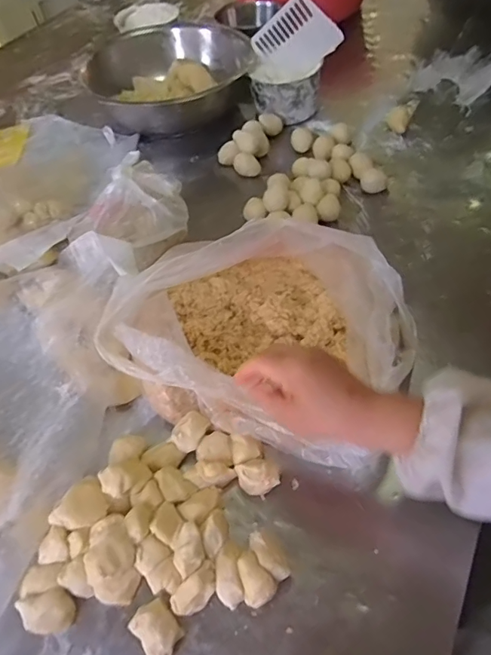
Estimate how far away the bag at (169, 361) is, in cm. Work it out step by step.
Edge pixels: (122, 280), (400, 386)
Real size ≈ 36.3 cm
Size in pixels = √((400 - 122)² + (386 - 280)²) = 298 px
Focal length ≈ 450 px
Depth = focal length · real size / size in pixels = 450 · 36.3 / 298 = 54.8 cm
